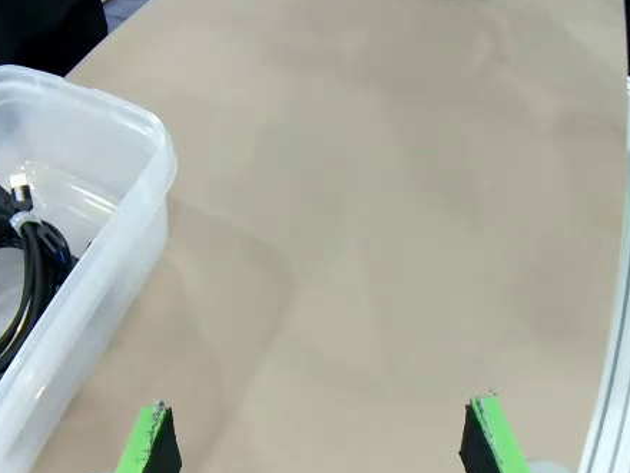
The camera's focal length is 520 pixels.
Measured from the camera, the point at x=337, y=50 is 54.8 centimeters away.
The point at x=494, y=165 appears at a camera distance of 48.2 centimeters.
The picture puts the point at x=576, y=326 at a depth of 40.0 centimeters.
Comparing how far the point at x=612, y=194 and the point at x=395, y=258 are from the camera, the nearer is the point at x=395, y=258.
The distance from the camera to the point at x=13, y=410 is 23.8 centimeters.
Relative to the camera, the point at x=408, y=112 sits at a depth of 50.7 centimeters.
